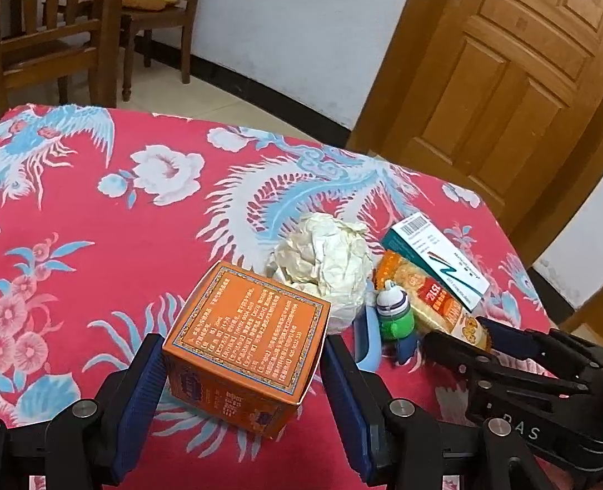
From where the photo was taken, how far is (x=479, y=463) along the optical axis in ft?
0.20

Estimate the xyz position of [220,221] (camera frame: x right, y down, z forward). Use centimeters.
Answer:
(-5.4, -1.6, 22.6)

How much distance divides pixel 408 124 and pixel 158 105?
115.0cm

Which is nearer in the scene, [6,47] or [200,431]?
[200,431]

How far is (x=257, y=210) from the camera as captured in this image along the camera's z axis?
0.25m

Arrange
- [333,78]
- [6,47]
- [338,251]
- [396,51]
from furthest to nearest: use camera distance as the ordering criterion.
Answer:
[333,78] > [396,51] > [6,47] > [338,251]

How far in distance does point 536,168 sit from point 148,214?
5.190 feet

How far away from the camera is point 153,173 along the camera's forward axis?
23.7cm

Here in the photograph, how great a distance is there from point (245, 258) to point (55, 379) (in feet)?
0.43

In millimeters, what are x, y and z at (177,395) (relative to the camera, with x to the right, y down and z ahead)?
(-48, 61, 122)

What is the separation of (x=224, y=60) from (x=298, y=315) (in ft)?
5.80

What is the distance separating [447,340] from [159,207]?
0.666 feet

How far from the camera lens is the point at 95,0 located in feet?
2.19

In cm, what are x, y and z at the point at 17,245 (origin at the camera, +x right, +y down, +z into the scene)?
(-16.9, -0.1, 15.5)

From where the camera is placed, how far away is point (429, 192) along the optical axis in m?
0.36

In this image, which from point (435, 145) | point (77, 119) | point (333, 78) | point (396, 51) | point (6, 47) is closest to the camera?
point (77, 119)

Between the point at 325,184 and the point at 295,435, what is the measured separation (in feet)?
0.69

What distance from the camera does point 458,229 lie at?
333 millimetres

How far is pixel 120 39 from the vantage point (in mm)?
1190

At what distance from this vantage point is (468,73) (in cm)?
121.5

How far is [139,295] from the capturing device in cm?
16.8

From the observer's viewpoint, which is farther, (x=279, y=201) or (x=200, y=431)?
(x=279, y=201)

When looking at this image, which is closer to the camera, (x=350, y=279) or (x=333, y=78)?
(x=350, y=279)
